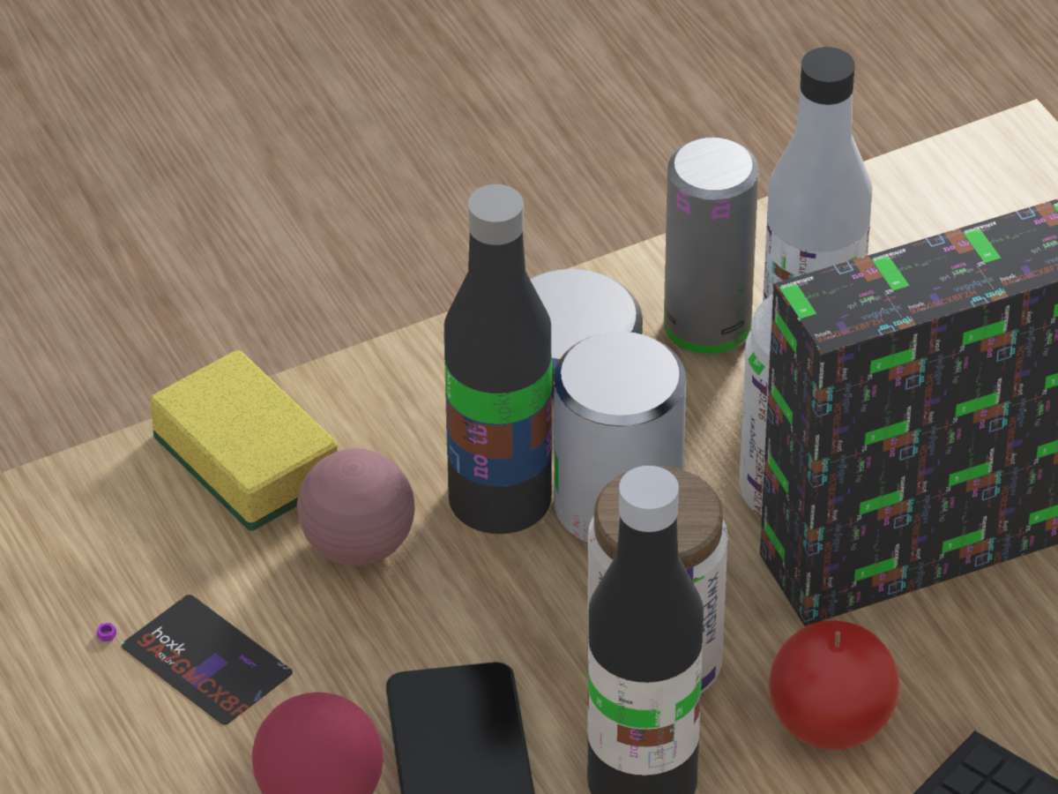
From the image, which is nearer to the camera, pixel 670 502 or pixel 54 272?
pixel 670 502

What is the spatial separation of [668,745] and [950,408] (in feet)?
0.798

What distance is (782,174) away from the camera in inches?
93.16

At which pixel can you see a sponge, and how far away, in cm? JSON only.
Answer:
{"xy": [240, 438], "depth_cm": 238.9}

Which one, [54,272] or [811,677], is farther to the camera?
[54,272]

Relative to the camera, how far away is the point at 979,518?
7.632 ft

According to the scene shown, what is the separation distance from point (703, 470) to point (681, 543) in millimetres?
213

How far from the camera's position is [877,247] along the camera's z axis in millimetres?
2548

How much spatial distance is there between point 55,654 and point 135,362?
1.411m

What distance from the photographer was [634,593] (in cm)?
212.0

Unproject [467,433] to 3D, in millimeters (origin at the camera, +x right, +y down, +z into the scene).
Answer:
(-34, 21, 2330)

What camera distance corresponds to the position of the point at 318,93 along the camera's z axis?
156.35 inches

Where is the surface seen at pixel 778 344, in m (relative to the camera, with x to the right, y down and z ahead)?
(0.135, -0.028, 2.236)

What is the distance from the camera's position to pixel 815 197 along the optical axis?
2355 mm

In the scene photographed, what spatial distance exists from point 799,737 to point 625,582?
18.2 cm

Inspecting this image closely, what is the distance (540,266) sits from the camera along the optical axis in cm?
380.1

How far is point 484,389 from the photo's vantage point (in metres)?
2.299

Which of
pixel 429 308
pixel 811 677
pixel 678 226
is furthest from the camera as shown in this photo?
pixel 429 308
